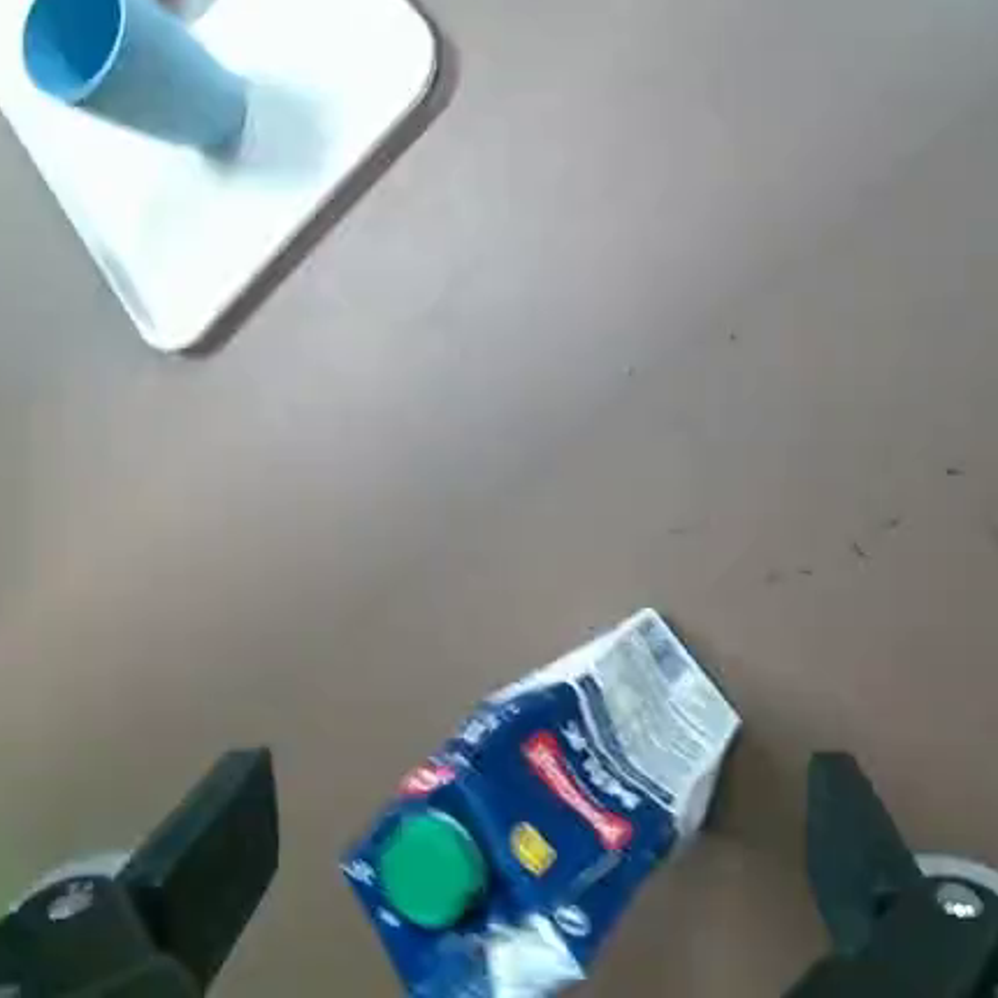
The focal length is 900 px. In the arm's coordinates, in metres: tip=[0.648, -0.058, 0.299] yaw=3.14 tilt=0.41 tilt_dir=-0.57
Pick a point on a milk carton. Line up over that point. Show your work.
Milk carton: pixel (539, 825)
Going straight down, the gripper lands at: (794, 612)
Gap right in the image ≈ -0.054 m
Gap up in the image ≈ -0.051 m
Image right, in the arm's axes = (cos(yaw), sin(yaw)) = (cos(3.14), sin(3.14)) = (-1.000, 0.002)
Image up, in the arm's axes = (-sin(yaw), cos(yaw)) = (-0.002, -1.000)
Move = gap right × image right + gap up × image up = -0.054 × (-1.000, 0.002) + (-0.051) × (-0.002, -1.000) = (0.054, 0.051) m
New position = tip + move = (0.648, -0.058) + (0.054, 0.051) = (0.702, -0.007) m
Distance to move = √(0.054² + 0.051²) = 0.074 m
Lined up to begin with (within 0.02 m)? 0.074 ≥ 0.02, so no
